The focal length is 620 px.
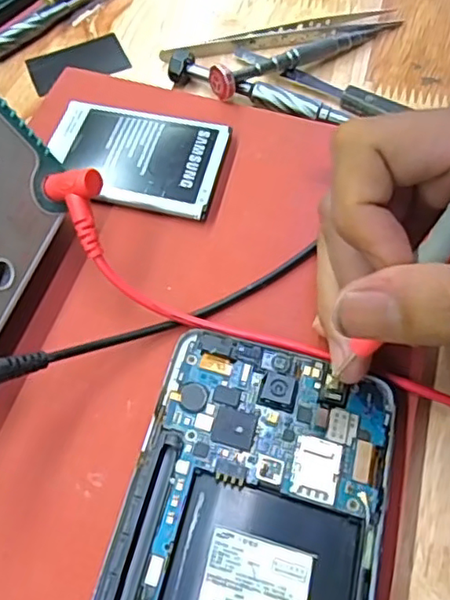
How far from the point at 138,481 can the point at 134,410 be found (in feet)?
0.08

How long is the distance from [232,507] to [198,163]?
13.7cm

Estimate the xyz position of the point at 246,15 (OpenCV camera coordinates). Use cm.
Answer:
(1.2, -16.2, 33.3)

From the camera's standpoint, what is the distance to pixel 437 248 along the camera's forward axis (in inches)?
7.04

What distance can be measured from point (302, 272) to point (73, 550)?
12.5 centimetres

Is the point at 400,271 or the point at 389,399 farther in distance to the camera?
the point at 389,399

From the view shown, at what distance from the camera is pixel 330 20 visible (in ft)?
1.05

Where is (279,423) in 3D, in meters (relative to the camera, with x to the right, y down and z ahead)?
(0.018, 0.040, 0.214)

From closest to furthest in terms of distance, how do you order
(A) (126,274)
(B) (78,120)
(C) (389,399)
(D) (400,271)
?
(D) (400,271)
(C) (389,399)
(A) (126,274)
(B) (78,120)

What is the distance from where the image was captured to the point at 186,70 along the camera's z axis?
29.7cm

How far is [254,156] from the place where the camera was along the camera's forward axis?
275mm

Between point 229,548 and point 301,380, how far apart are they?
0.06m

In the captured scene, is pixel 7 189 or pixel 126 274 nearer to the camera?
pixel 7 189

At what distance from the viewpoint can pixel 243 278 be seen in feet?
0.80

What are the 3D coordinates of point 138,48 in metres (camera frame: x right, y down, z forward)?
(-0.047, -0.137, 0.318)

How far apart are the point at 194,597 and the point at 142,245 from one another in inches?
4.96

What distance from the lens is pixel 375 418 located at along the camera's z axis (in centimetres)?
21.5

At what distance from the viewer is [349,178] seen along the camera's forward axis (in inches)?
6.88

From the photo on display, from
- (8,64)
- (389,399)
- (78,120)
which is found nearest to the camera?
(389,399)

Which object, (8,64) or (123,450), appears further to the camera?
(8,64)

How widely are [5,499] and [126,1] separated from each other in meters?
0.27

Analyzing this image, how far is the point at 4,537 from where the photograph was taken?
0.667 feet

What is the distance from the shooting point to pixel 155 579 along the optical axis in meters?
0.19
